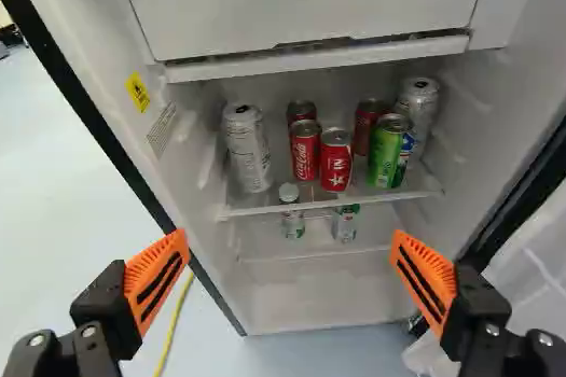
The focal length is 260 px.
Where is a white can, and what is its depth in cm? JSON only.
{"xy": [244, 130], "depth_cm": 38.2}
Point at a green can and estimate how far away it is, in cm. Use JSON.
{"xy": [390, 128], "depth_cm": 38.6}
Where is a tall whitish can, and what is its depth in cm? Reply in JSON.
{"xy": [419, 98], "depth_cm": 38.9}
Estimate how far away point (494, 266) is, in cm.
27.3
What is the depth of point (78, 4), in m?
0.18
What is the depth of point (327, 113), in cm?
62.9
